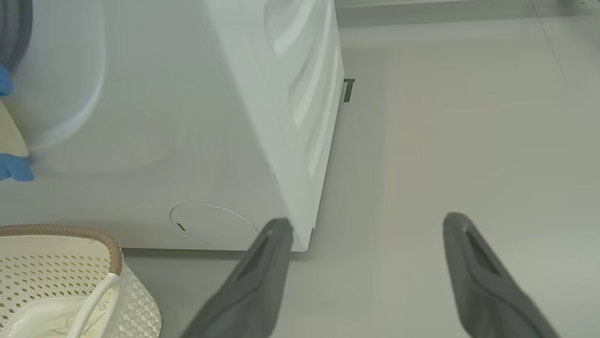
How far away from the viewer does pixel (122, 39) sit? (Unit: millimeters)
305

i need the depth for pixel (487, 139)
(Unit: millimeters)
593

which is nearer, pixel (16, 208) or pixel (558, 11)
pixel (16, 208)

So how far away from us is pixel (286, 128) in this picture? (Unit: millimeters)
421

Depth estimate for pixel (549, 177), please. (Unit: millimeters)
515

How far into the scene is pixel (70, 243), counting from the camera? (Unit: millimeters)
474

